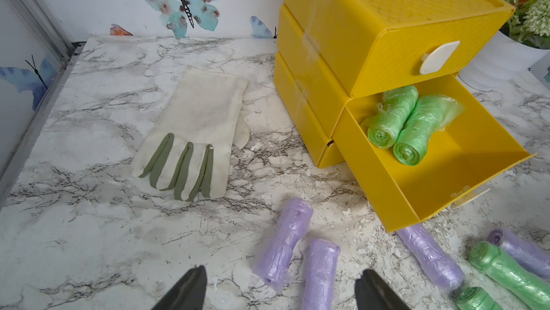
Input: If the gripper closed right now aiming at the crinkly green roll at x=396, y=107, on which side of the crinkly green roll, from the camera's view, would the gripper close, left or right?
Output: Left
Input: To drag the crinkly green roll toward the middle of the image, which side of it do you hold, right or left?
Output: Left
